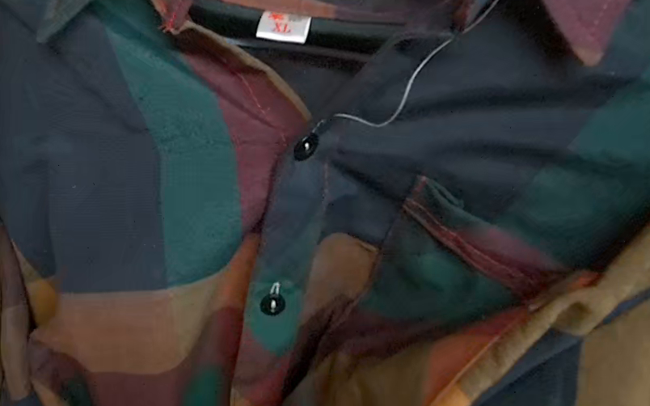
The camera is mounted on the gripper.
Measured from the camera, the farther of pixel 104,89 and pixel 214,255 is pixel 214,255.
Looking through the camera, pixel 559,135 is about twenty-two centimetres away.
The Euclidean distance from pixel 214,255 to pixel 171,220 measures three centimetres.
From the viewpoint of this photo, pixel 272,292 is twenty-five centimetres away.
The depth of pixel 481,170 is twenty-three centimetres.
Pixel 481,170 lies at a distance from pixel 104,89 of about sixteen centimetres.
